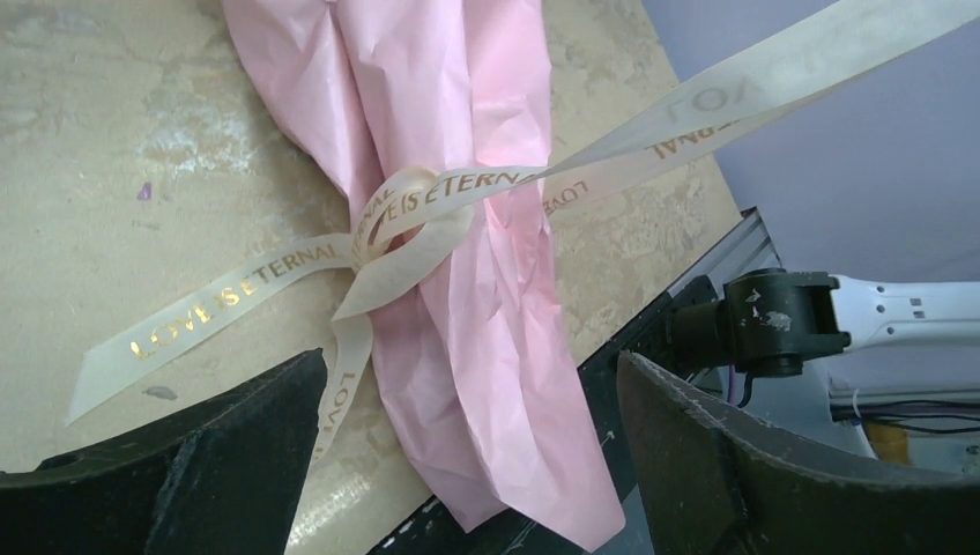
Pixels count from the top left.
[request] How much do the fingers need to go left or right to get in line with the pink paper near <402, 83> in centimeters? Use signs: + is right.
[reply] -4.0
[request] What's the fingertip-to-target distance if the target is the cream ribbon near <855, 35> in centimeters?
[reply] 16.3
